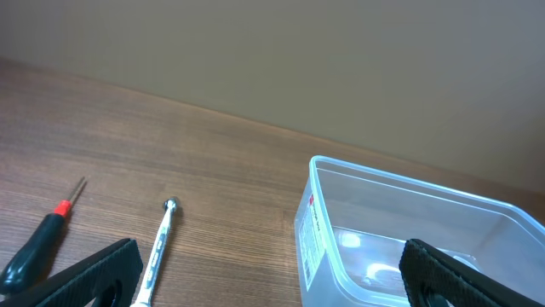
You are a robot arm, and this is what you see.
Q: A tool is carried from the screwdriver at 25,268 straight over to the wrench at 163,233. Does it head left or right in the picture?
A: right
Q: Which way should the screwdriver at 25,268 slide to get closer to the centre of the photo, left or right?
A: right
